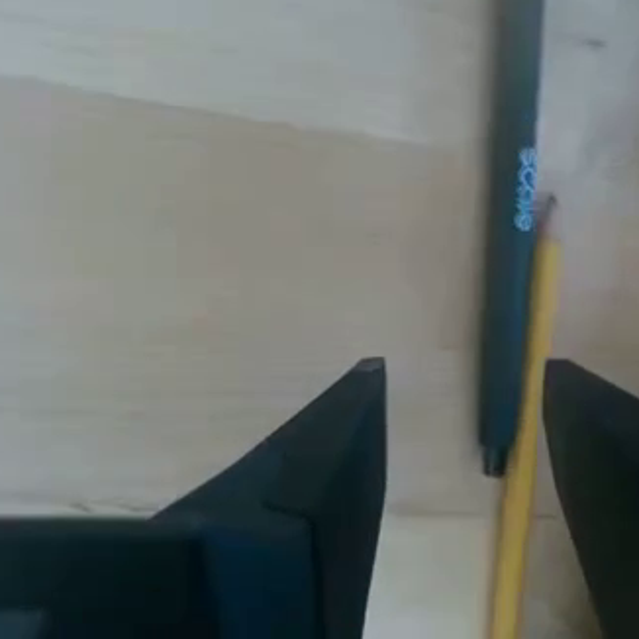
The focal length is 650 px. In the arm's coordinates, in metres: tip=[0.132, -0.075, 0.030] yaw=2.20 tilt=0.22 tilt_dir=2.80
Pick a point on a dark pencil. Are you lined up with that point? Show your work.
Dark pencil: pixel (502, 287)
Spot straight below the gripper: (403, 321)
Offset right in the image: about 0.024 m
Offset up in the image: about 0.008 m
Image right, in the arm's axes = (cos(yaw), sin(yaw)) = (cos(2.20), sin(2.20)) = (-0.589, 0.808)
Image up, in the arm's axes = (-sin(yaw), cos(yaw)) = (-0.808, -0.589)
Move = offset right * image right + offset up * image up = 0.024 * (-0.589, 0.808) + 0.008 * (-0.808, -0.589) = (-0.021, 0.015) m
Goal = tip + move = (0.132, -0.075) + (-0.021, 0.015) = (0.111, -0.060) m
Length of the move = sqrt((-0.021)^2 + 0.015^2) = 0.026 m
Lined up (within 0.02 m)? 0.026 >= 0.02, so no
